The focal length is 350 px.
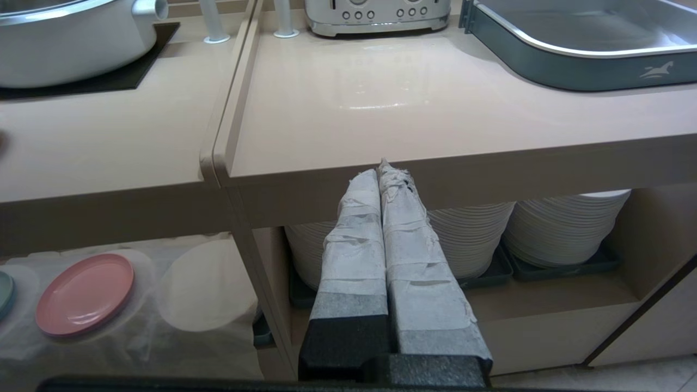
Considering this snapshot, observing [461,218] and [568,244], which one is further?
[568,244]

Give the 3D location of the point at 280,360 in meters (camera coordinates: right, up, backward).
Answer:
(-0.162, -0.376, -0.804)

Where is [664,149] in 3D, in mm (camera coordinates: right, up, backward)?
(427, 65, -475)

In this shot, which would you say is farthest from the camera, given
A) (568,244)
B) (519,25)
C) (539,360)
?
(539,360)

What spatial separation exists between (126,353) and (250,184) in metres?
0.572

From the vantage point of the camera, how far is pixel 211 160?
0.407 metres

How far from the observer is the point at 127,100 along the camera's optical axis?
22.60 inches

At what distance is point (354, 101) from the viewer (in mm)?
547

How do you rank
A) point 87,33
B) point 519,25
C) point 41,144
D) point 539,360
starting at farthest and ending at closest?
point 539,360 → point 519,25 → point 87,33 → point 41,144

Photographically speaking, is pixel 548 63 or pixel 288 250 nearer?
pixel 548 63

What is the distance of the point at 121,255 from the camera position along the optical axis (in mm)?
820

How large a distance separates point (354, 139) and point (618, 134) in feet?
1.145

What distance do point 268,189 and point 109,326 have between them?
57.4 centimetres

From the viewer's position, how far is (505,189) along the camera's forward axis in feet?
1.597

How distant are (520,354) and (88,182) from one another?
104.5cm

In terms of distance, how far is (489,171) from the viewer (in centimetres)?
45.9

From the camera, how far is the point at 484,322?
0.790m

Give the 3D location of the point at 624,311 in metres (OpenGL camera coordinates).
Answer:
(0.677, -0.283, -0.861)

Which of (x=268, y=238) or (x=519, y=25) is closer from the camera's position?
(x=268, y=238)

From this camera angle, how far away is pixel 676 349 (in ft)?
3.439

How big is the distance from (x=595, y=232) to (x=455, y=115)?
519 millimetres

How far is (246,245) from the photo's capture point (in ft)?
1.714

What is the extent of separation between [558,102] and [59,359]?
104.1 cm
